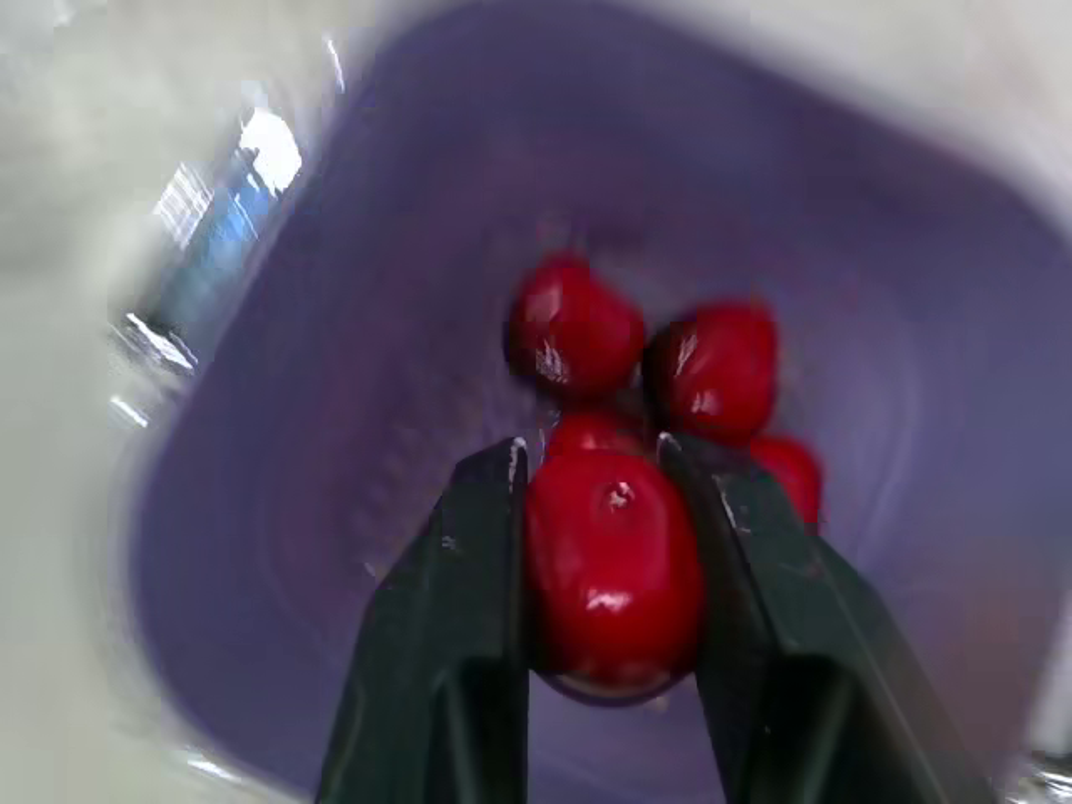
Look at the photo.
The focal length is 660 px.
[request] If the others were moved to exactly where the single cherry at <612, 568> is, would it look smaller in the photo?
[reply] No.
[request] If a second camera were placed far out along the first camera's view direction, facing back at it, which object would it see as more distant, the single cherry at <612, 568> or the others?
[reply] The single cherry.
